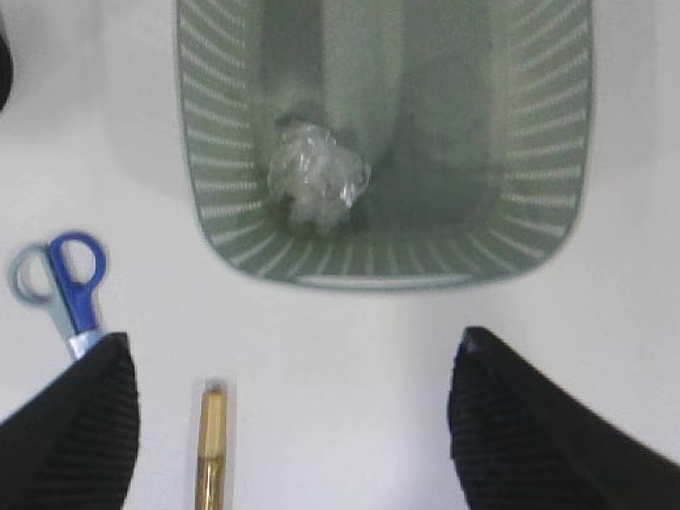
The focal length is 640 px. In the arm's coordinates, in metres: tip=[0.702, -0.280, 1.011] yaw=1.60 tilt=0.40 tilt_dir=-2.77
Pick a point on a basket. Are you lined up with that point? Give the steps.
Basket: pixel (530, 135)
Where the gripper would land: (335, 252)
Error right in the picture: about 0.088 m
Error up in the picture: about 0.052 m
Picture right, in the arm's axes = (cos(yaw), sin(yaw)) = (cos(1.60), sin(1.60)) = (-0.029, 1.000)
Picture up, in the arm's axes = (-sin(yaw), cos(yaw)) = (-1.000, -0.029)
Move = error right * picture right + error up * picture up = 0.088 * (-0.029, 1.000) + 0.052 * (-1.000, -0.029) = (-0.055, 0.086) m
New position = tip + move = (0.702, -0.280) + (-0.055, 0.086) = (0.647, -0.194) m
Distance to move = sqrt((-0.055)^2 + 0.086^2) = 0.102 m
Lined up (within 0.02 m)? 0.102 >= 0.02, so no
